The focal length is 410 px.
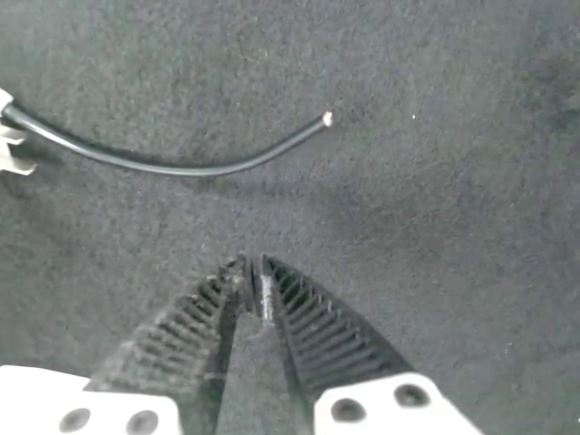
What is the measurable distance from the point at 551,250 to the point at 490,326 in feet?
0.126

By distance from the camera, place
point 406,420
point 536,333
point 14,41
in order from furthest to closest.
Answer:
point 536,333 → point 14,41 → point 406,420

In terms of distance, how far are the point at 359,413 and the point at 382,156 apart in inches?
3.93

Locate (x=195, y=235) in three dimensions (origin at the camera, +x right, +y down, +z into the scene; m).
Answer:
(-0.035, 0.009, 0.160)

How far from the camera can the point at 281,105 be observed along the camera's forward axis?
0.491ft

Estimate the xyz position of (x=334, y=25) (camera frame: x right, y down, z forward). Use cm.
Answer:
(1.7, -6.5, 14.4)

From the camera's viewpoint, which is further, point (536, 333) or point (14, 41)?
point (536, 333)

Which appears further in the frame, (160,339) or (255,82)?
(255,82)

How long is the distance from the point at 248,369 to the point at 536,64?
0.524ft

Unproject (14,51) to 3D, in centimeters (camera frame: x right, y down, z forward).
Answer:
(-9.6, -5.7, 14.5)

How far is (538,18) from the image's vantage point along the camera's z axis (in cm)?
14.3

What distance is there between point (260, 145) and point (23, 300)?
11.4 cm

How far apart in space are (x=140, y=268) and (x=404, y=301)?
106mm

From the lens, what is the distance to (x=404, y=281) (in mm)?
164

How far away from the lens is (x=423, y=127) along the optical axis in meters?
0.152

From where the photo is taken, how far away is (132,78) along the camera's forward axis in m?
0.147

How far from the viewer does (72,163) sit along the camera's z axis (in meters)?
0.154

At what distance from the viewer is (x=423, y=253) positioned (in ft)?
0.531

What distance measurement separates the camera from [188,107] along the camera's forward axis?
150 millimetres

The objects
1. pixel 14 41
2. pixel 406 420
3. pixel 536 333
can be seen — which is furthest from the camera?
pixel 536 333

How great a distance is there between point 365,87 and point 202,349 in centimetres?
10.6

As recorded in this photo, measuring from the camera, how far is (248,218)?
15.9cm
